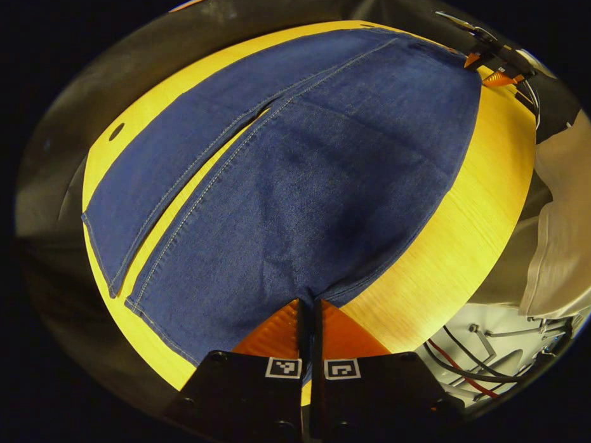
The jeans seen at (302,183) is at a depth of 0.155 meters.
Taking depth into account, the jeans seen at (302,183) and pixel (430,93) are 0.215 meters apart.
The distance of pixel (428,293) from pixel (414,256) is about 0.036 meters.
